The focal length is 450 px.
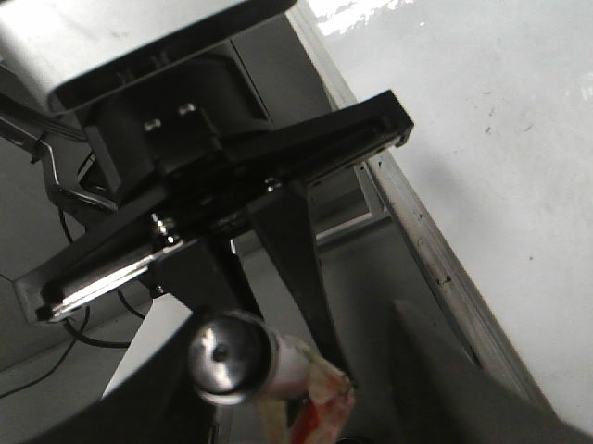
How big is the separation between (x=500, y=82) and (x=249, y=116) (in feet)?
0.552

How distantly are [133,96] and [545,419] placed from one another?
0.466 feet

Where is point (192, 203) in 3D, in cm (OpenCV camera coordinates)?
(-3.6, -0.3, 15.1)

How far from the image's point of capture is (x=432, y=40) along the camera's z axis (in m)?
0.315

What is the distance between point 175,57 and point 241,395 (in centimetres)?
8.6

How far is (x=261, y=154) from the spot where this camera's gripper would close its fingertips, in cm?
6.0

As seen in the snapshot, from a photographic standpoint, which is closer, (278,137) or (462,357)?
(462,357)

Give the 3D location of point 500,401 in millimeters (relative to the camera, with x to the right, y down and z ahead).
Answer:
(30, 29, 69)

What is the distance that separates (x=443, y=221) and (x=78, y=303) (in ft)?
0.676

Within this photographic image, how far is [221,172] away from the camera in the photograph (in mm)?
146

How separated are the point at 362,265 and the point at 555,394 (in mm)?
1114

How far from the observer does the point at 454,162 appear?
0.280 m

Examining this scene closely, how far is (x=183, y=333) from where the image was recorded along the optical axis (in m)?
0.095

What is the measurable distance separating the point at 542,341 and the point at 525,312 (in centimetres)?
1.6

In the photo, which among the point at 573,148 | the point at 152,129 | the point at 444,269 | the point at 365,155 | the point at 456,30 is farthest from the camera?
the point at 456,30

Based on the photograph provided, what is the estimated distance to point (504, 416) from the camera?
65mm

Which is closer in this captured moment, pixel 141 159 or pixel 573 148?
pixel 141 159

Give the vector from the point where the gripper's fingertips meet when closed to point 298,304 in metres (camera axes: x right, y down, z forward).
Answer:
(-0.001, 0.000, 0.037)

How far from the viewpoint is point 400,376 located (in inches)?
4.38

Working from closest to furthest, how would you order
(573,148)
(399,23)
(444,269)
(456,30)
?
(573,148) < (444,269) < (456,30) < (399,23)

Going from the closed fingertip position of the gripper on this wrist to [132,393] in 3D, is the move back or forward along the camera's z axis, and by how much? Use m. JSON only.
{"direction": "back", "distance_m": 0.042}

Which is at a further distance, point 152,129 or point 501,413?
point 152,129

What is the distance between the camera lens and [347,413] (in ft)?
0.390

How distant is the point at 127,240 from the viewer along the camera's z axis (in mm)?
156

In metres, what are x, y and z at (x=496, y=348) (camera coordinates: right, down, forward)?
(0.100, 0.069, 0.233)

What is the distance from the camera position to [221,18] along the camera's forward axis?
0.116 meters

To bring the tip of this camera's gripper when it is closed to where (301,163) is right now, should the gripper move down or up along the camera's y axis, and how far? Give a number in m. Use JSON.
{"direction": "up", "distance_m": 0.049}
